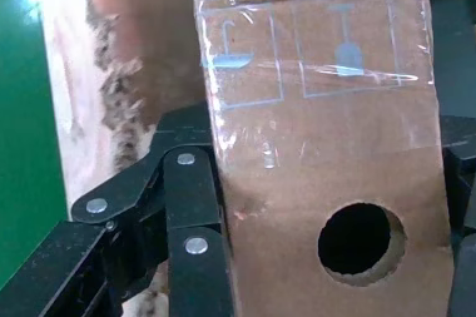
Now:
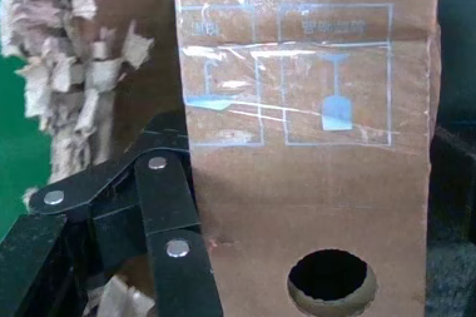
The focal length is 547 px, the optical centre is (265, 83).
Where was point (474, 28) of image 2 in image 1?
hidden
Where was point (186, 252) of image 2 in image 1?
on the gripper
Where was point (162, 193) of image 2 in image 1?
on the gripper
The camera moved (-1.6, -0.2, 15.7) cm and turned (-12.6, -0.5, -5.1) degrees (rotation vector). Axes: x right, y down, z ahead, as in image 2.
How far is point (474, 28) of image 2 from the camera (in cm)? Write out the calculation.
In image 1: hidden, so can't triangulate
Depth ≈ 33.7 cm
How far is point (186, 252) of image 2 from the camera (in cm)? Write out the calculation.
In image 1: it moves with the camera, so can't triangulate
Depth ≈ 9.6 cm
